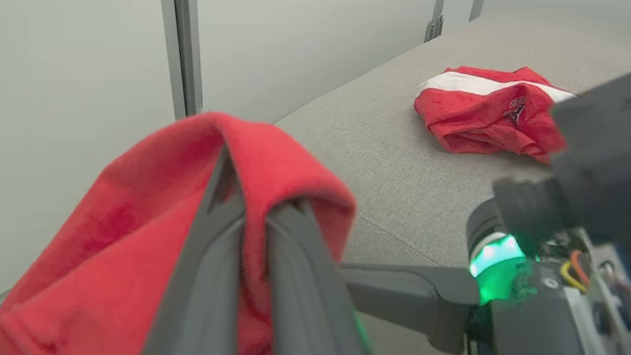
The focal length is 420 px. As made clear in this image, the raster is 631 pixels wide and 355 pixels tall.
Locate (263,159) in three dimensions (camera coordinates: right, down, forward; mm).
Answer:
(-11, -4, 87)

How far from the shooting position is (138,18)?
2.047 feet

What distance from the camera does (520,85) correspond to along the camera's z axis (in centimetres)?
46.4

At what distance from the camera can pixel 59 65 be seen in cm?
55.4

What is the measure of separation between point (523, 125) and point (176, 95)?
1.879ft

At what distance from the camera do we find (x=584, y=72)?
2.401 feet

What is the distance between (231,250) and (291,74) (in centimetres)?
97.9

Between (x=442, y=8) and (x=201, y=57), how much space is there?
3.487 ft

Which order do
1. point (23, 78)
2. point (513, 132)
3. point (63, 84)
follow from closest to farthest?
point (513, 132)
point (23, 78)
point (63, 84)

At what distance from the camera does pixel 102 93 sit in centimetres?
63.2

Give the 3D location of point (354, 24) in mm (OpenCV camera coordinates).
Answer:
(111, -422, 1132)

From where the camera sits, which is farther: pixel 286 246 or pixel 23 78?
pixel 23 78

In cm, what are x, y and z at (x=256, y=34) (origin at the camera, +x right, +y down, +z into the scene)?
(-12.3, -30.4, 85.6)

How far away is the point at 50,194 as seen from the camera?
2.095ft

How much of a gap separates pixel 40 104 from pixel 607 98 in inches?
26.18

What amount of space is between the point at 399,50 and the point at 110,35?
104.4cm

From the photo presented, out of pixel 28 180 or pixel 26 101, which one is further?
pixel 28 180

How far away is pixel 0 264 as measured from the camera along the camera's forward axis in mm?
621

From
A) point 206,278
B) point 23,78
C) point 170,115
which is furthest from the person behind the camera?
point 170,115

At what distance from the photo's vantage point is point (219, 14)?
0.752 metres

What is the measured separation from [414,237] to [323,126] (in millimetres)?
205

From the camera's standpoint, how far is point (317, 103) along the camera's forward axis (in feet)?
2.146

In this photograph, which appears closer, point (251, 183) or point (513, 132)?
point (251, 183)
